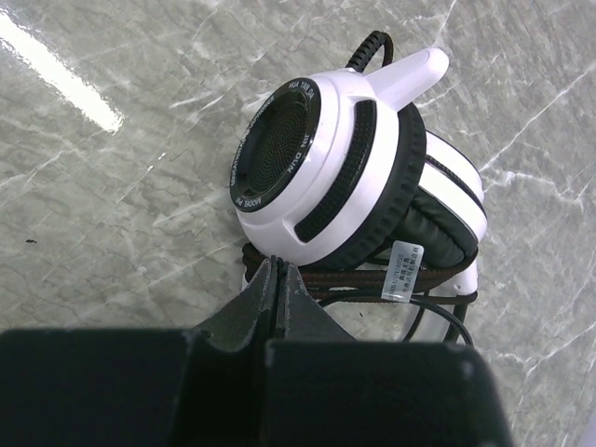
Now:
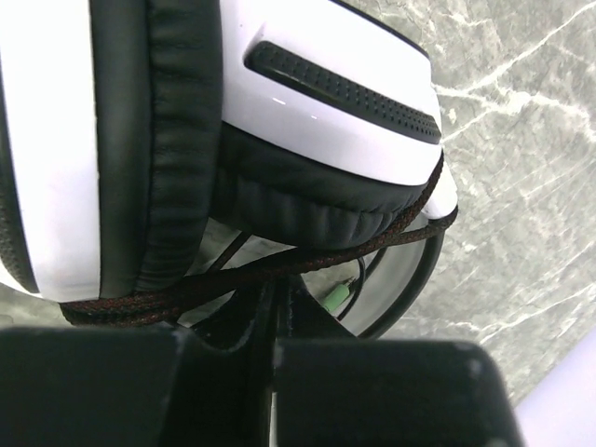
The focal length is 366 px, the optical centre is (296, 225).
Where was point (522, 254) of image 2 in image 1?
[539, 291]
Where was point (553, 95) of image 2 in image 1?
[528, 172]
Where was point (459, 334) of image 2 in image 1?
[508, 366]
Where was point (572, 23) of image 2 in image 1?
[527, 129]
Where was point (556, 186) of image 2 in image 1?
[548, 235]
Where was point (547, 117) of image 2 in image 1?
[528, 186]
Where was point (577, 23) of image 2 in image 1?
[530, 128]
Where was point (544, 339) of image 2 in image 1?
[577, 373]
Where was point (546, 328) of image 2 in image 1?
[575, 361]
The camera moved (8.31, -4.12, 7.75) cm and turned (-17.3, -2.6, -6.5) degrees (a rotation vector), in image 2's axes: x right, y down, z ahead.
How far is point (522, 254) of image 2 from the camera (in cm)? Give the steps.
Match in image 1: (539, 291)
Lens distortion: small
Without the rotation = (539, 291) rotated by (17.3, 2.6, 6.5) degrees = (556, 209)
Parallax in y = 209 − 254 = -45 px
Pixels from centre = 209 − 225 = -16 px
Depth = (focal length × move down − pixels from centre × move ahead) / parallax = (366 × (-4.12) − (-16) × 7.75) / (-45) = (-1507.92 − (-124)) / (-45) = -1383.92 / (-45) = 30.8 cm
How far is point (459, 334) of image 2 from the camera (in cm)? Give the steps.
Match in image 1: (508, 366)
Lens distortion: small
Without the rotation = (508, 366) rotated by (17.3, 2.6, 6.5) degrees = (503, 274)
Parallax in y = 274 − 334 = -60 px
Pixels from centre = 274 − 225 = 49 px
Depth = (focal length × move down − pixels from centre × move ahead) / parallax = (366 × (-4.12) − 49 × 7.75) / (-60) = (-1507.92 − 379.75) / (-60) = -1887.67 / (-60) = 31.5 cm
